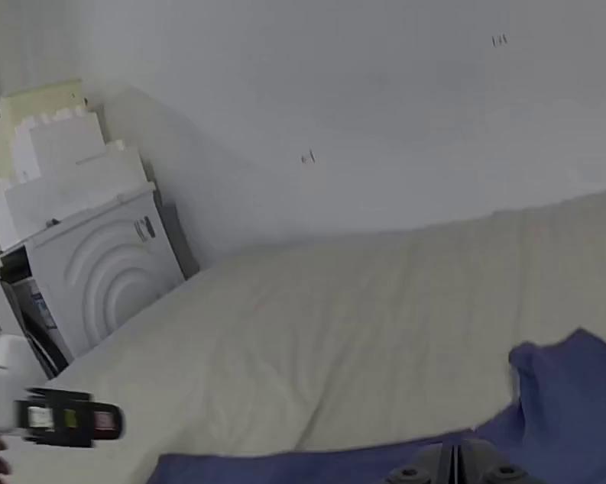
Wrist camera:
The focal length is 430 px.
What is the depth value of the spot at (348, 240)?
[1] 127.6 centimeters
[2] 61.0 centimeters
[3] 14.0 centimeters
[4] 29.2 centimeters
[1] 127.6 centimeters
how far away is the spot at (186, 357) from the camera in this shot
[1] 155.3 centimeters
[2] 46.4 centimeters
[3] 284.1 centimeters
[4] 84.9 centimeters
[4] 84.9 centimeters
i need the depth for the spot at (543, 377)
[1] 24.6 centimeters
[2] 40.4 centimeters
[2] 40.4 centimeters
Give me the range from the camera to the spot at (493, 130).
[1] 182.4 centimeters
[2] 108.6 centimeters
[2] 108.6 centimeters
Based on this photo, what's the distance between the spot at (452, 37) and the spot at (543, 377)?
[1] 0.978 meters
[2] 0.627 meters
[1] 0.978 meters
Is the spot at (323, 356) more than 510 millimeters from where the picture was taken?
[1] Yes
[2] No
[1] Yes
